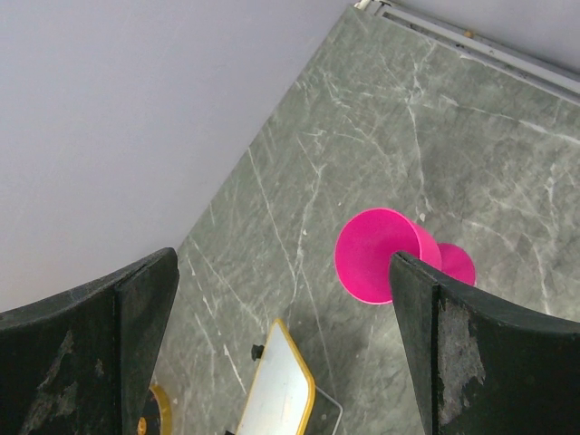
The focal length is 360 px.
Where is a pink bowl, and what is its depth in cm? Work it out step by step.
Pixel: (377, 233)
Endpoints: (341, 281), (420, 226)
Size in pixels = √((420 − 341)² + (281 − 226)²) = 96 px
Physical size ≈ 8.5 cm
Distance from the camera = focal length × physical size / size in pixels = 360 × 8.5 / 96 = 31.9 cm
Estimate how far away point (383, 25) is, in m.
0.574
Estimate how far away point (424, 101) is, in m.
0.494
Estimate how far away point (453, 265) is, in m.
0.412
